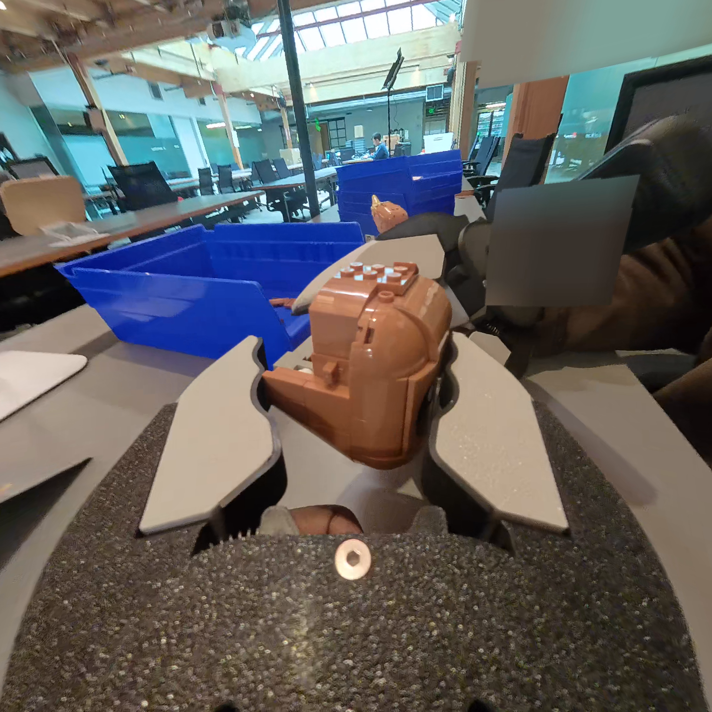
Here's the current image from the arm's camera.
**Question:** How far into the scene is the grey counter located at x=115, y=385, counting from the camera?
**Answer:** 0.310 metres

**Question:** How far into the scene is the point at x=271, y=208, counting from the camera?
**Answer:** 4.487 metres

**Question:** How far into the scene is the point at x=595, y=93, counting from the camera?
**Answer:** 3.265 metres

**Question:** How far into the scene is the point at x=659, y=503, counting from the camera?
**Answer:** 0.170 metres

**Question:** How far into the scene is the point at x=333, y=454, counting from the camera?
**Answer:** 0.217 metres

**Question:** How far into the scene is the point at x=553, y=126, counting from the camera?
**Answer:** 1.298 metres

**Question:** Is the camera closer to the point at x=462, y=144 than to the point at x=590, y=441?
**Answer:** no

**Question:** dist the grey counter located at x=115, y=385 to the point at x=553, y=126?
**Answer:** 1.804 metres

